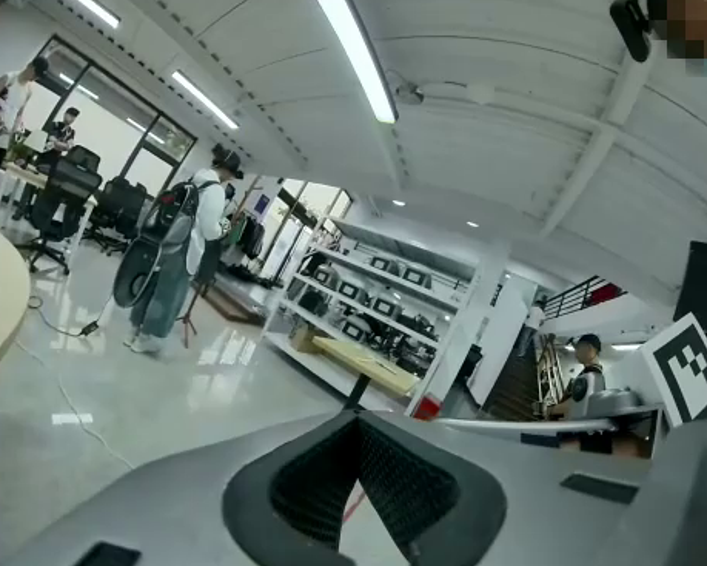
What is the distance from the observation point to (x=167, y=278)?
51.16 inches

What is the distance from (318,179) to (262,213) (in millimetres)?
2346

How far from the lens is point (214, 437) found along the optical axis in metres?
1.053

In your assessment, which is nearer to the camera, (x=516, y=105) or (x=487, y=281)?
(x=516, y=105)

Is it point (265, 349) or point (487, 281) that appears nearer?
point (487, 281)

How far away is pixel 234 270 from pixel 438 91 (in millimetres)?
5288

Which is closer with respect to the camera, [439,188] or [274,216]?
[439,188]

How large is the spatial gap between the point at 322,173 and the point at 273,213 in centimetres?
247.2

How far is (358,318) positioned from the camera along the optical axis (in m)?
2.608

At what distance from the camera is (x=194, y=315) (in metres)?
2.548

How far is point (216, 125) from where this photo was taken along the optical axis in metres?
3.715

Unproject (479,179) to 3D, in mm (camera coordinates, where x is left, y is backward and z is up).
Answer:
(-1432, -2381, 1195)

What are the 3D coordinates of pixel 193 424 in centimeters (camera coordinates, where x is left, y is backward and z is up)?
(92.3, -104.4, -80.1)

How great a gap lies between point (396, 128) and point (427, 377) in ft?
8.425

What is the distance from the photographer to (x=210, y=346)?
6.776 feet

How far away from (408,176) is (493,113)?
1555 mm

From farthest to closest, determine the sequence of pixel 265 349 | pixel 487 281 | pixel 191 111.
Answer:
pixel 191 111 > pixel 265 349 > pixel 487 281

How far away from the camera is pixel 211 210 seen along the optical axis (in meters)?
1.385

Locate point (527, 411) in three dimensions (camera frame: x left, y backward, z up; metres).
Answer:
(-3.505, -3.638, -2.518)

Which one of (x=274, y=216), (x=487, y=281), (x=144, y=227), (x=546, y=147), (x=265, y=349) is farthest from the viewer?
(x=274, y=216)

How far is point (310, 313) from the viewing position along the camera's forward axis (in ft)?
9.284

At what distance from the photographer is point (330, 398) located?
89.12 inches

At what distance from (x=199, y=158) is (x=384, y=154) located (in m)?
3.907
